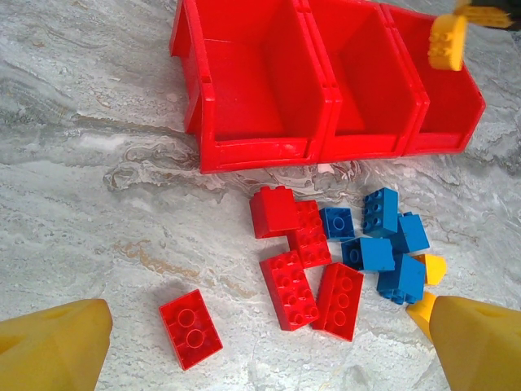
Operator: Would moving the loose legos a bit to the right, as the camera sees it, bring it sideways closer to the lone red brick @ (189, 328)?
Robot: no
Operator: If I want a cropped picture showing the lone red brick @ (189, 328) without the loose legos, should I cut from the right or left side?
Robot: right
